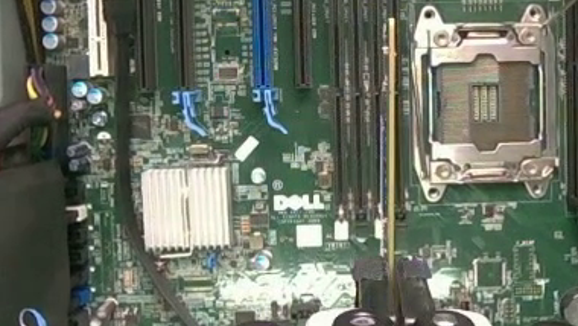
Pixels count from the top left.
Question: Reading the objects left to right like words in a sentence, does the processor socket come before or after the heatsink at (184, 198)?
Answer: After

Question: Trimming a strip off just one side edge, which side, right or left, would you crop to cut out the heatsink but keep the processor socket?
Answer: Left

Question: Rejecting the object shown higher in the frame, which of the heatsink or the processor socket would be chosen?
Answer: The heatsink

